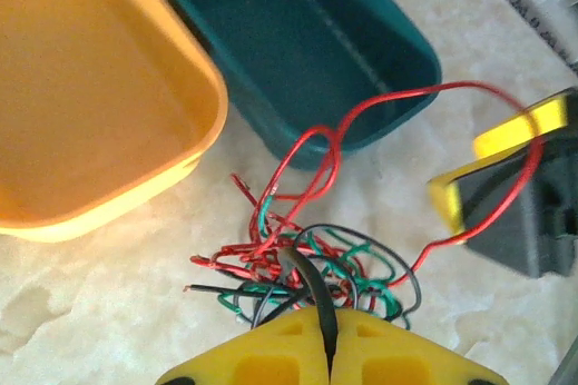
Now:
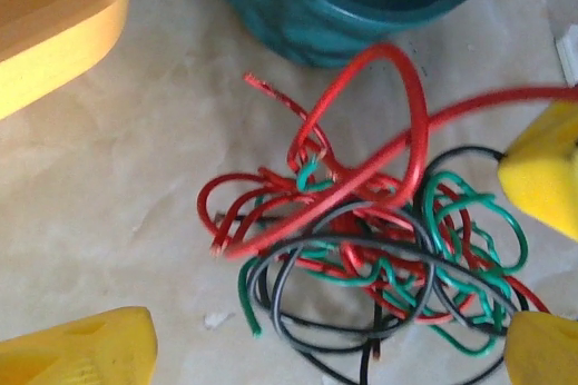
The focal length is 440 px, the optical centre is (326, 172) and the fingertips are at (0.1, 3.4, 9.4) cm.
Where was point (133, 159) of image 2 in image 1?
[202, 226]
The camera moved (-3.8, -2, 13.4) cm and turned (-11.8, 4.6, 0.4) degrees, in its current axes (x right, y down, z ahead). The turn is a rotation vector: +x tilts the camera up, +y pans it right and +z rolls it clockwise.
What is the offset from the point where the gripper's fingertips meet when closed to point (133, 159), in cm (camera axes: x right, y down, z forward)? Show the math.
In image 1: (202, 226)
Lens distortion: small
Without the rotation = (202, 226) rotated by (11.8, -4.6, -0.4) degrees = (163, 136)
Disparity in x = 163 - 133 = 30 px
Pixels from centre = 163 - 326 = -163 px
Depth = (focal length * move right - pixels from centre * move ahead) / disparity = (440 * (-3.8) - (-163) * 13.4) / 30 = (-1672 - (-2184.2)) / 30 = 512.2 / 30 = 17.1 cm
Right of the camera = (x - centre x) * depth / focal length = (133 - 326) * 17.1 / 440 = -7.5 cm
Down from the camera = (y - centre y) * depth / focal length = (159 - 172) * 17.1 / 440 = -0.5 cm
From the fingertips = (right, down, depth) - fingertips = (-7.5, -0.5, 17.1) - (0.1, 3.4, 9.4) = (-7.6, -3.9, 7.7) cm
Would the fingertips close on that exact spot? no
